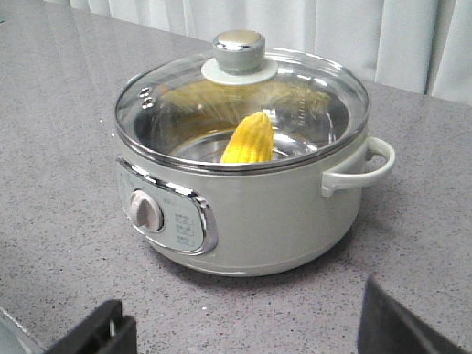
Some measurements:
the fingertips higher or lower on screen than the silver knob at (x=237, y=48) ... lower
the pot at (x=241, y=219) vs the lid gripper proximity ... the pot
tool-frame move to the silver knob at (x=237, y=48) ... left: 0.4 cm, then up: 6.1 cm, then forward: 30.6 cm
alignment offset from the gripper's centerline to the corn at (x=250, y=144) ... right: 0.9 cm, then down: 3.0 cm
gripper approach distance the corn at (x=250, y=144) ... 34.3 cm
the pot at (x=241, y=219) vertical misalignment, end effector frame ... down: 6.8 cm
